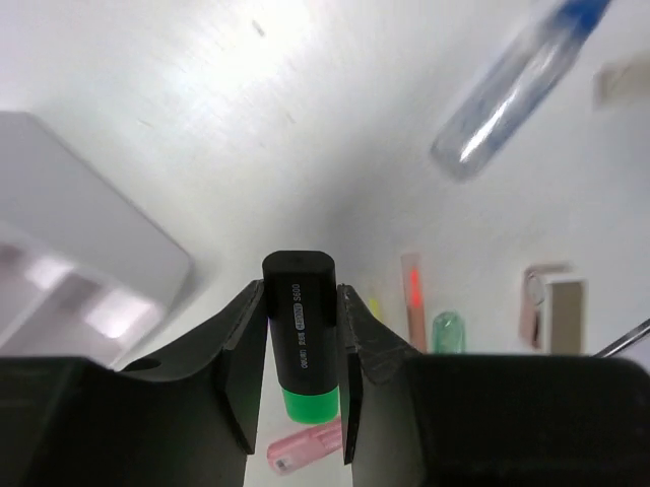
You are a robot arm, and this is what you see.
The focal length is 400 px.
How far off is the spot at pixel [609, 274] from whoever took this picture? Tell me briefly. Somewhere near 28.4 cm.
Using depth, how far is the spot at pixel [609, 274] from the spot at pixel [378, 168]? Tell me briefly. 18.8 cm or so.
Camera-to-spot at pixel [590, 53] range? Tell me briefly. Somewhere near 23.0 cm.
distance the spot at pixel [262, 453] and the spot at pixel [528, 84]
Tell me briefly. Looks like 33.6 cm.
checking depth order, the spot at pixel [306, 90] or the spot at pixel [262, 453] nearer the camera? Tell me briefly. Closer: the spot at pixel [306, 90]
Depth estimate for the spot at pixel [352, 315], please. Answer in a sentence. The depth is 10.7 cm.
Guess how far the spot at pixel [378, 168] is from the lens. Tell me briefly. 25.1 cm from the camera.
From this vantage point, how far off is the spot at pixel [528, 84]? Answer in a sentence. The camera is 23.5 cm from the spot at pixel [528, 84].
